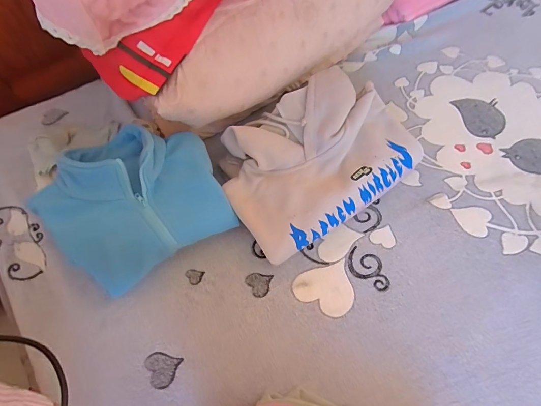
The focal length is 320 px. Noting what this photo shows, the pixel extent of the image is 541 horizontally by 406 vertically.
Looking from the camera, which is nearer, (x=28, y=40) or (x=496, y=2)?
(x=28, y=40)

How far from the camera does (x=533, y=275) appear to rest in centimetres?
54.2

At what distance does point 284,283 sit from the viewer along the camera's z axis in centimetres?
56.1

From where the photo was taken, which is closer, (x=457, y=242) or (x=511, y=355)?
(x=511, y=355)

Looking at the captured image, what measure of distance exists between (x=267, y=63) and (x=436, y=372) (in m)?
0.583

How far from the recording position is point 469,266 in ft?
1.825

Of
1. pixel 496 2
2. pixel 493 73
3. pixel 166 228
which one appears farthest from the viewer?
pixel 496 2

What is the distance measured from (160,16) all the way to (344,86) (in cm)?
32.7

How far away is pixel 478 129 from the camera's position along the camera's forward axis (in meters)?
0.686

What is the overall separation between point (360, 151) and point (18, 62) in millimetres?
831

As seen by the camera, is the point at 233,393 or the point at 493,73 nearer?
the point at 233,393

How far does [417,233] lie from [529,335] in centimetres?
22.0

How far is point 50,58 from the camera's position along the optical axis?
804mm

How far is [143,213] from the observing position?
0.532 meters

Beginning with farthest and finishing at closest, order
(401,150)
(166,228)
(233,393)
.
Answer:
(401,150) > (166,228) > (233,393)

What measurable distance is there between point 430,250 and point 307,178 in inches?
9.98

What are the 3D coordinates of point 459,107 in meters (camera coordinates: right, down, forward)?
(0.420, -0.212, 0.716)

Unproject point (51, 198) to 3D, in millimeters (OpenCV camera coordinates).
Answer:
(-343, -8, 504)

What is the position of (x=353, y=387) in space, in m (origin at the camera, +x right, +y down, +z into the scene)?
(0.124, 0.277, 0.483)

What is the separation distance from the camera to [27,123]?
0.729m

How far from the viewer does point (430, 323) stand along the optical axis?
517mm

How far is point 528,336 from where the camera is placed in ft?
1.645

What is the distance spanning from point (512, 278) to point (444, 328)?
0.153m
